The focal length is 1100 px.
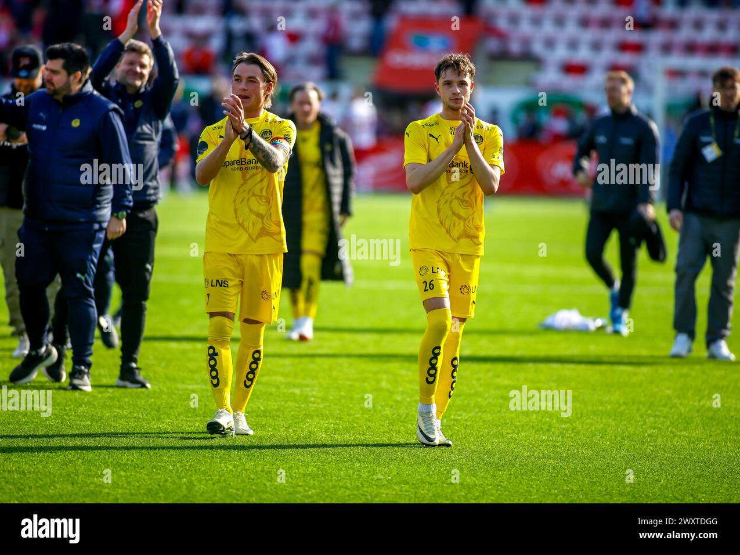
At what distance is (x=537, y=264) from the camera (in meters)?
17.3

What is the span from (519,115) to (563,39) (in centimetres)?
670

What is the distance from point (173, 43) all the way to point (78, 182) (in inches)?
1293

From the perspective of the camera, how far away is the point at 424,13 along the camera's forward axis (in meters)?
40.5

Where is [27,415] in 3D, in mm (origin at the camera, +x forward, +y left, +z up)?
(6897, 2150, -869)

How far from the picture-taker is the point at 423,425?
643cm

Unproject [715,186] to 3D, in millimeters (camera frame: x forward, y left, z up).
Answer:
(9791, -3076, 814)

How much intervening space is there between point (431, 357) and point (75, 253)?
2.63 m

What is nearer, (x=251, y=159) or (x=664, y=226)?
(x=251, y=159)

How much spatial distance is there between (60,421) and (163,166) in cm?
368

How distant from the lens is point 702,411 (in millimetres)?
7767

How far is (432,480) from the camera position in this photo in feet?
18.5

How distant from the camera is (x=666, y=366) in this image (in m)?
9.65

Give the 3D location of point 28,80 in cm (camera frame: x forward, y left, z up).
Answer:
(850, 264, 152)

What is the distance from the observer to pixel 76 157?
728 centimetres

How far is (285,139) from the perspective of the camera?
20.7ft

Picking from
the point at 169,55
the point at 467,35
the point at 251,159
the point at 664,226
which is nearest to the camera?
the point at 251,159

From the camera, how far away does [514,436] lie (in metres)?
6.81

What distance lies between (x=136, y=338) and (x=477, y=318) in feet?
17.0

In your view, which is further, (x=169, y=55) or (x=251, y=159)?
(x=169, y=55)

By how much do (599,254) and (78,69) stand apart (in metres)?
5.95
